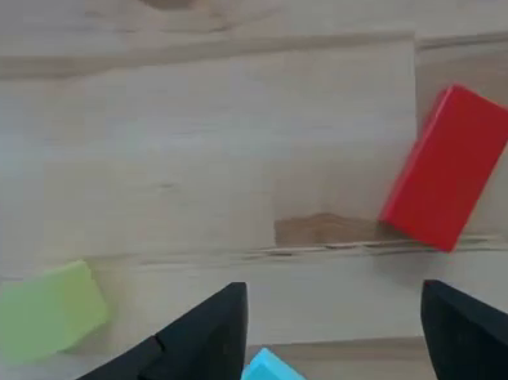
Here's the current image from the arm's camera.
**Question:** Which side edge of the image, left or right, would the red block at pixel (446,168) reach first if pushed sideways along the shortest route out?
**Answer:** right

**Question:** If the picture were reflected across its vertical centre line, is the red block at pixel (446,168) then to the left or right of the yellow-green cube at pixel (44,309)?
**Answer:** left

**Question:** Imagine arms parked at each side of the frame. Which arm, right or left, would need to stretch less to reach the yellow-green cube at pixel (44,309)?
**Answer:** left

